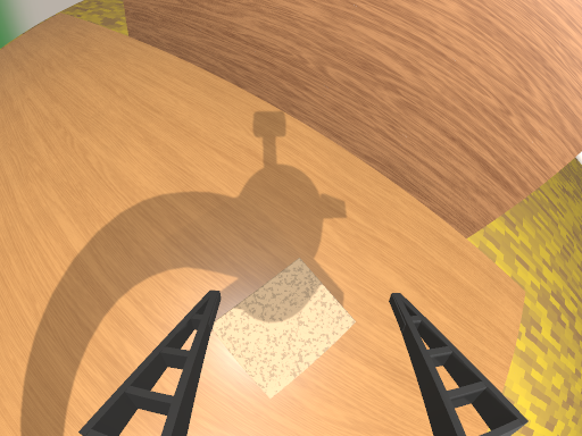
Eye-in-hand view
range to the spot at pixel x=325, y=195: 0.323 metres.
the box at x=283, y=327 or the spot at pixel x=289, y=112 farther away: The spot at pixel x=289, y=112.
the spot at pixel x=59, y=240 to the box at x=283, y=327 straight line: 0.265 metres.
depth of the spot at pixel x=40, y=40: 0.420 metres.
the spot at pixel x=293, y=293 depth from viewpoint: 0.223 metres.
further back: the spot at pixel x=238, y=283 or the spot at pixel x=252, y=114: The spot at pixel x=252, y=114.
